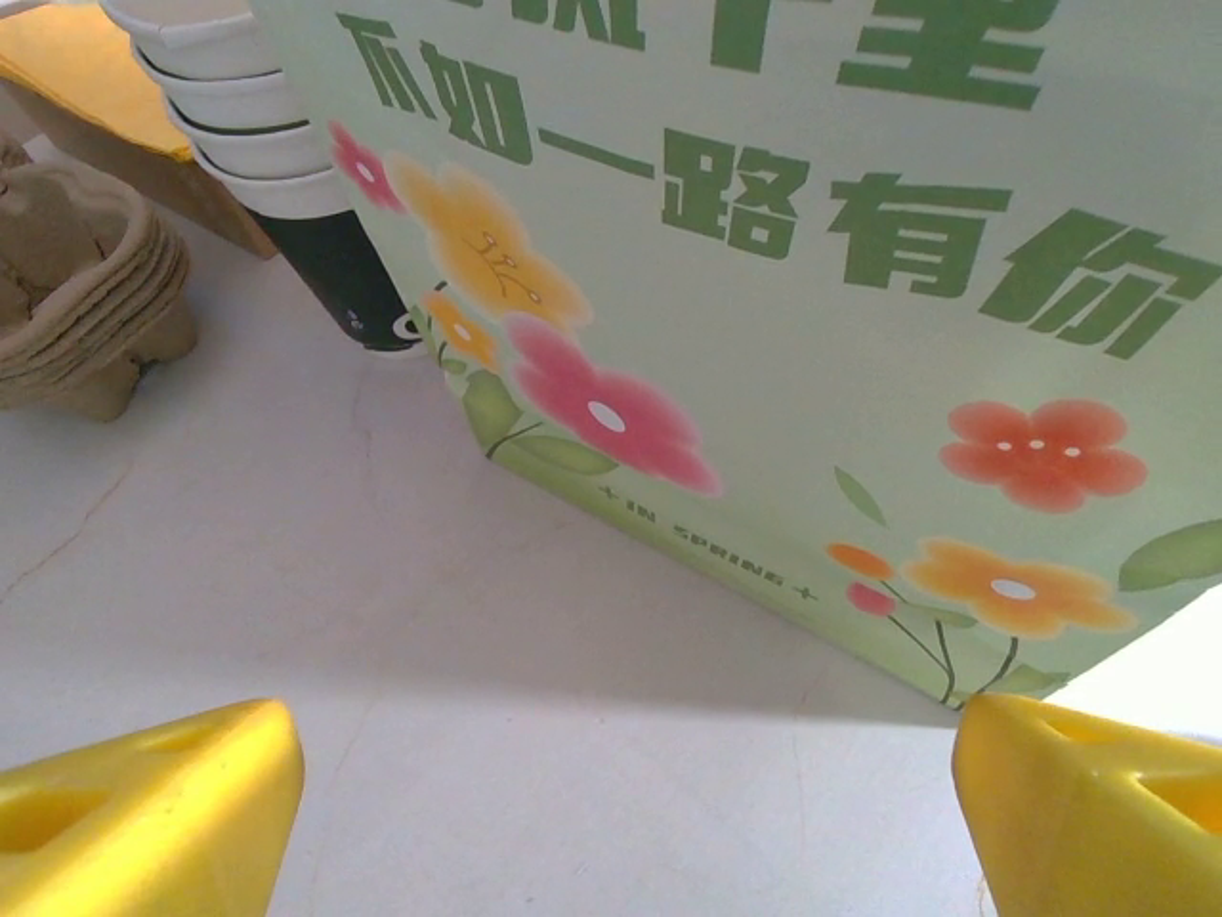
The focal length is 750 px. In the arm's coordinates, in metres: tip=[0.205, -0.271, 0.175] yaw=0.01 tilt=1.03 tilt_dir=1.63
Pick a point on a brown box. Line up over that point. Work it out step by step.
Brown box: at (180, 186)
Where the gripper would land: (672, 860)
Offset right in the image ≈ -0.224 m
Offset up in the image ≈ 0.289 m
Image right, in the arm's axes = (cos(yaw), sin(yaw)) = (cos(0.01), sin(0.01)) = (1.000, 0.010)
Image up, in the arm's axes = (-sin(yaw), cos(yaw)) = (-0.010, 1.000)
Move = offset right * image right + offset up * image up = -0.224 * (1.000, 0.010) + 0.289 * (-0.010, 1.000) = (-0.227, 0.287) m
Goal = tip + move = (0.205, -0.271) + (-0.227, 0.287) = (-0.022, 0.016) m
Distance to move = sqrt((-0.227)^2 + 0.287^2) = 0.366 m
Lined up to begin with (within 0.02 m)? 0.366 >= 0.02, so no
